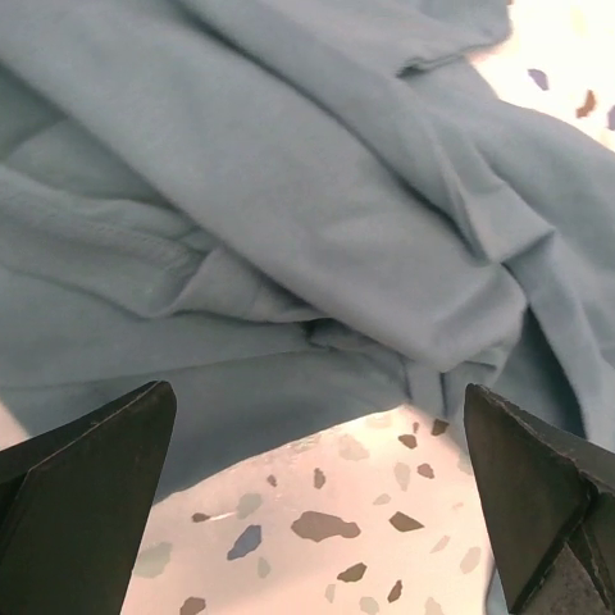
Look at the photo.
distance, fingertips to the blue cloth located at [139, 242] = 7.9cm
